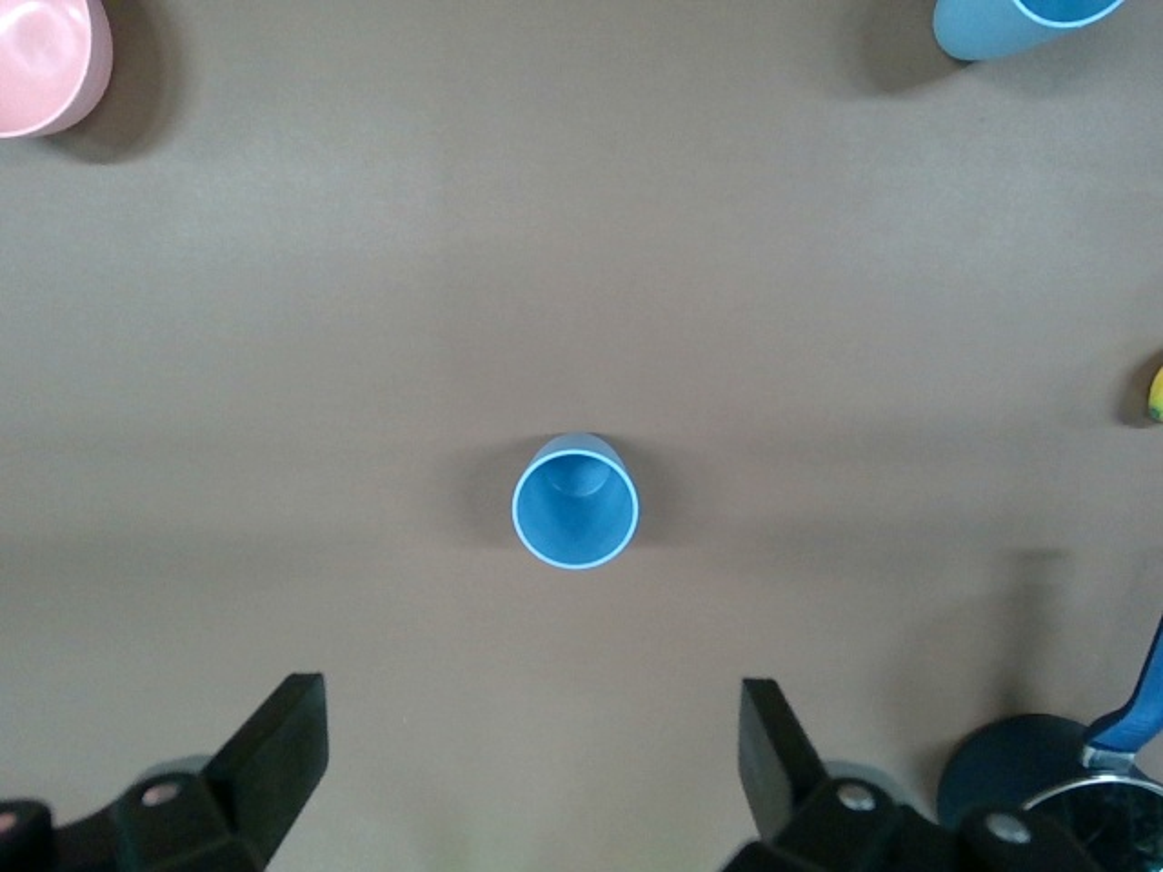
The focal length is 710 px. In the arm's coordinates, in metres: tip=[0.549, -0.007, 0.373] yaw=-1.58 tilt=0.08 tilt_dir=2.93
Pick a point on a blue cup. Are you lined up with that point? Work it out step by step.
Blue cup: pixel (575, 498)
Going straight down, the gripper lands at: (574, 420)
Error right in the image ≈ -0.001 m
Error up in the image ≈ -0.060 m
Image right, in the arm's axes = (cos(yaw), sin(yaw)) = (cos(-1.58), sin(-1.58)) = (-0.009, -1.000)
Image up, in the arm's axes = (-sin(yaw), cos(yaw)) = (1.000, -0.009)
Move = error right · image right + error up · image up = -0.001 · (-0.009, -1.000) + (-0.060) · (1.000, -0.009) = (-0.060, 0.002) m
Target = tip + move = (0.549, -0.007) + (-0.060, 0.002) = (0.489, -0.005) m
Length of the move = √((-0.060)² + 0.002²) = 0.060 m
Lined up (within 0.02 m)? 0.060 ≥ 0.02, so no
